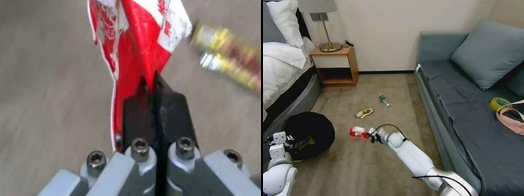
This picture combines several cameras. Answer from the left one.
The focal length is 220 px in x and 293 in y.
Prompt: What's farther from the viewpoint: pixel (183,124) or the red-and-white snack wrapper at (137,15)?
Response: the red-and-white snack wrapper at (137,15)

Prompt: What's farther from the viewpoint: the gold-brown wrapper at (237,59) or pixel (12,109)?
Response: the gold-brown wrapper at (237,59)

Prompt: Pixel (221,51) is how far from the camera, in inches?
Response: 16.7 inches

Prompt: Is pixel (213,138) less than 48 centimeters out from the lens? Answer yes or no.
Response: yes

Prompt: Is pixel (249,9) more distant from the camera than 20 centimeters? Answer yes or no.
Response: yes

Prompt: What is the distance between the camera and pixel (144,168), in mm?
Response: 89 millimeters

